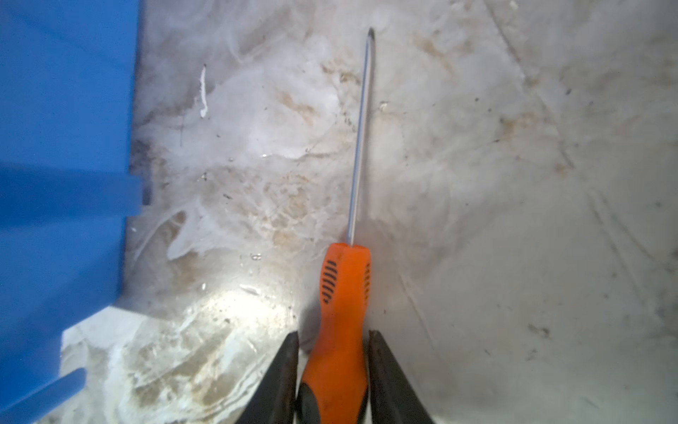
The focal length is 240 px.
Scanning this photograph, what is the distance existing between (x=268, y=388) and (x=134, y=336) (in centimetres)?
8.7

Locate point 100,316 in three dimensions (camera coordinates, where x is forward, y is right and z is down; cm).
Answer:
(11.2, -11.0, 4.8)

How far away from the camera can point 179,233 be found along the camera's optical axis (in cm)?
10.4

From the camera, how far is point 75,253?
8.7 centimetres

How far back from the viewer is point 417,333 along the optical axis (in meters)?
0.09

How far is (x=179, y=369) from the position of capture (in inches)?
4.28

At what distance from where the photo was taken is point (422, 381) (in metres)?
0.10

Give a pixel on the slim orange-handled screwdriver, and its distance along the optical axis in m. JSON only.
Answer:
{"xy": [343, 305], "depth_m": 0.084}

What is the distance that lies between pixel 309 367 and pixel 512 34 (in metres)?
0.13

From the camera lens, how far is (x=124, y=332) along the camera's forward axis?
0.364 feet

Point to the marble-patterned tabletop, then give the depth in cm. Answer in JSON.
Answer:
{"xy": [495, 184], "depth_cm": 8.7}

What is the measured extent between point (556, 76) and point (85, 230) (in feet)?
0.58

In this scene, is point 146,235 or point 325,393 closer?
point 325,393

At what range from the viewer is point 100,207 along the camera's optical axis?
85 millimetres

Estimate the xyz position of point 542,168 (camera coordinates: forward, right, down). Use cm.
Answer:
(8.5, 7.4, -1.4)

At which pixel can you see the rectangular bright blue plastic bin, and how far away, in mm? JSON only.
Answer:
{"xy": [62, 110], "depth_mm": 77}

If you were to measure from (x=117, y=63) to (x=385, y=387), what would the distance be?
0.468 feet

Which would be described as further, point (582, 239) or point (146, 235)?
point (146, 235)

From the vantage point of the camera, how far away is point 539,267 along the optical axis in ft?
0.29
